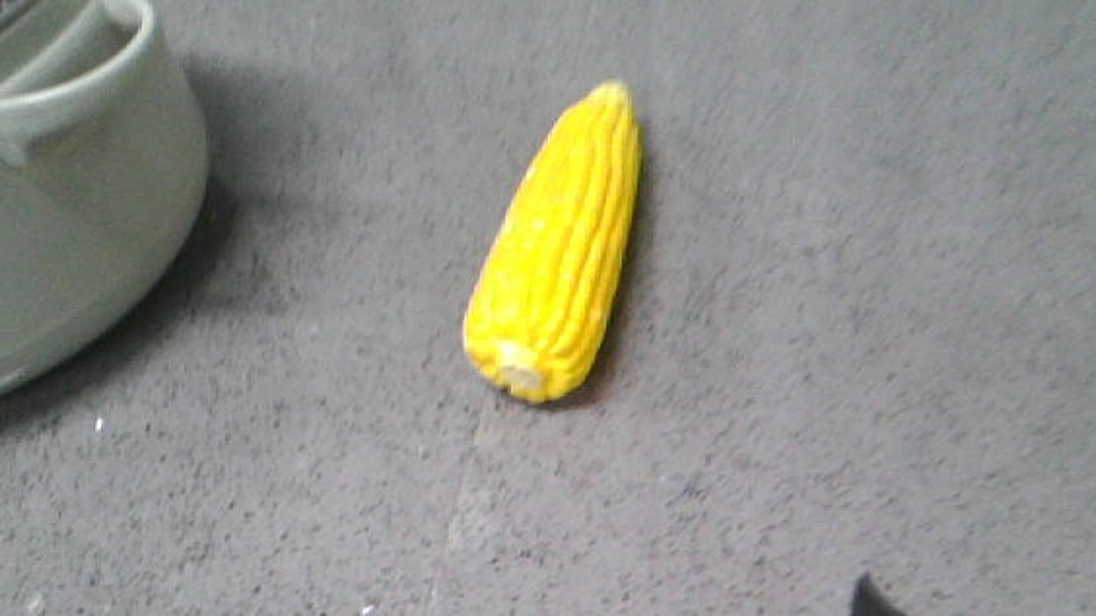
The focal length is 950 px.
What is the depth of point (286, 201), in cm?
45.0
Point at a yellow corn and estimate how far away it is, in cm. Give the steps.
Position in the image: (541, 304)
Edge pixels: (506, 216), (620, 259)
Size in the image = √((620 - 506)² + (259 - 216)²) = 122 px
Real size ≈ 4.7 cm
Distance from the camera = focal length × real size / size in the image = 950 × 4.7 / 122 = 36.6 cm
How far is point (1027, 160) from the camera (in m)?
0.442
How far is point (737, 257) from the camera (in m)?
0.414
